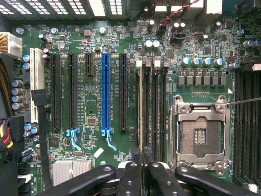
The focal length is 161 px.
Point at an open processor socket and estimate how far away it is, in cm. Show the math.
Position in the image: (199, 134)
Opposite edges: (169, 135), (229, 135)
Span in the image = 229 - 169 = 60 px
Physical span: about 7.6 cm
Distance = focal length * physical span / span in the image = 161 * 7.6 / 60 = 20.4 cm
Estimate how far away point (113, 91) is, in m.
0.20
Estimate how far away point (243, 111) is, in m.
0.20
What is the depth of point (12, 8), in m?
0.17
